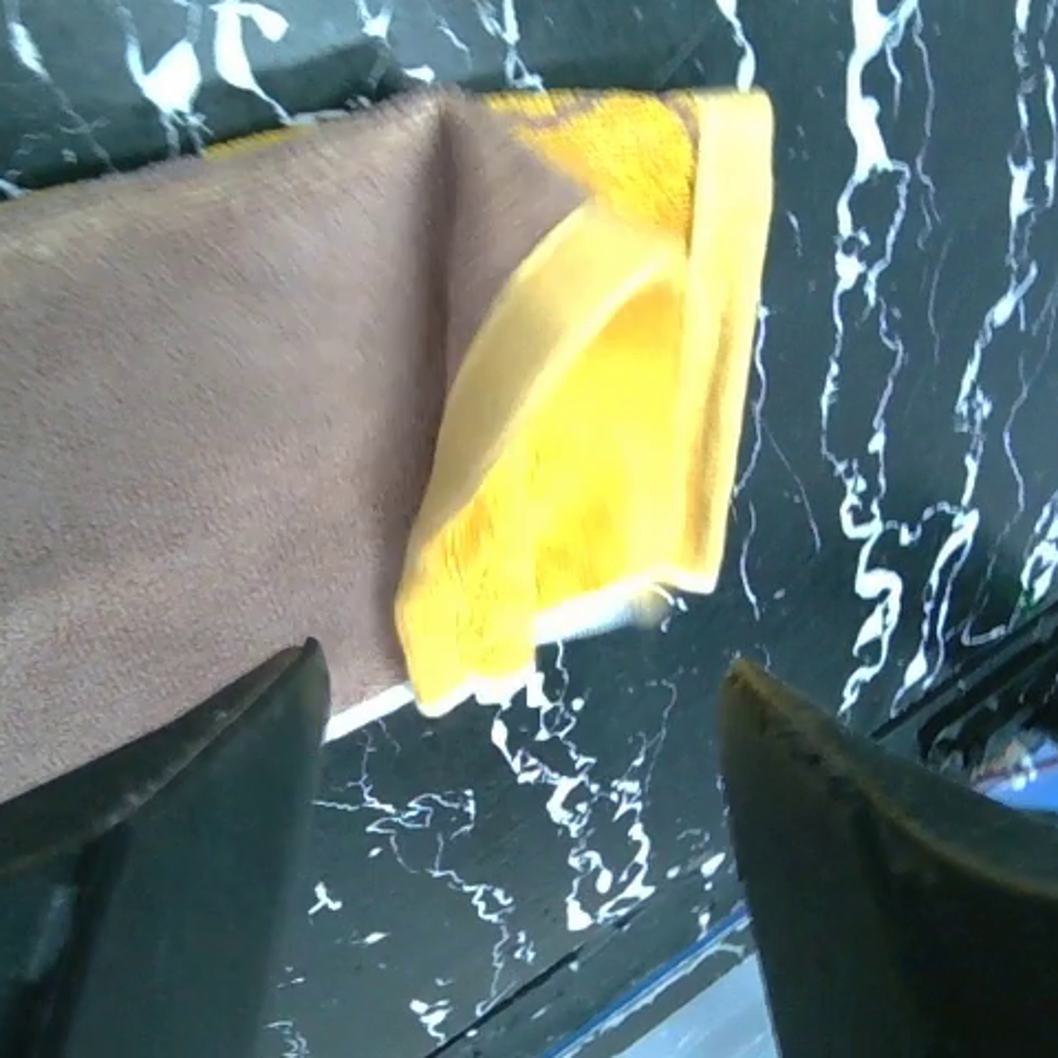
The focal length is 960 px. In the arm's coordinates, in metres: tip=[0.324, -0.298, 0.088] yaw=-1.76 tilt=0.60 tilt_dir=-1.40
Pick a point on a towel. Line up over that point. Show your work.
Towel: at (281, 391)
Going straight down, the gripper lands at: (403, 531)
Offset right in the picture ≈ -0.013 m
Offset up in the picture ≈ 0.028 m
Picture right, in the arm's axes = (cos(yaw), sin(yaw)) = (cos(-1.76), sin(-1.76)) = (-0.188, -0.982)
Picture up, in the arm's axes = (-sin(yaw), cos(yaw)) = (0.982, -0.188)
Move = offset right * picture right + offset up * picture up = -0.013 * (-0.188, -0.982) + 0.028 * (0.982, -0.188) = (0.030, 0.008) m
New position = tip + move = (0.324, -0.298) + (0.030, 0.008) = (0.354, -0.290) m
Length of the move = sqrt(0.030^2 + 0.008^2) = 0.031 m
Lined up to begin with (within 0.02 m)? 0.031 >= 0.02, so no
